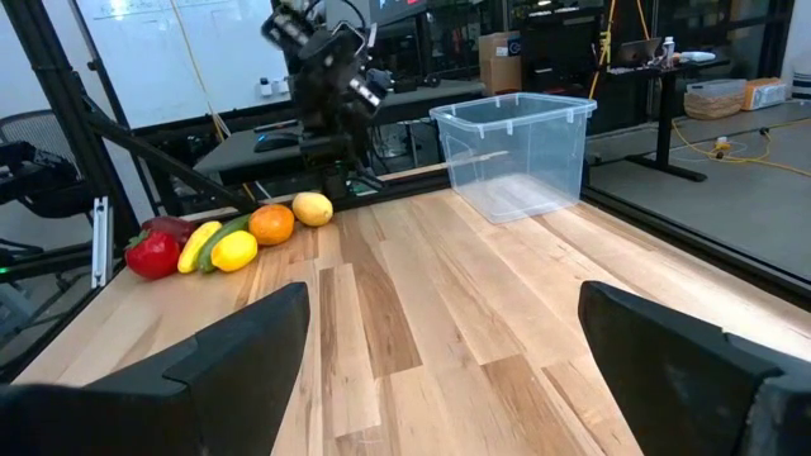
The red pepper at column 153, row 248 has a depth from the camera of 582 millimeters.
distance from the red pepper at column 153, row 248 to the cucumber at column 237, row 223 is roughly 118 millimeters
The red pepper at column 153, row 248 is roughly 70 millimeters across.
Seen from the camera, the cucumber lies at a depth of 644 millimeters.
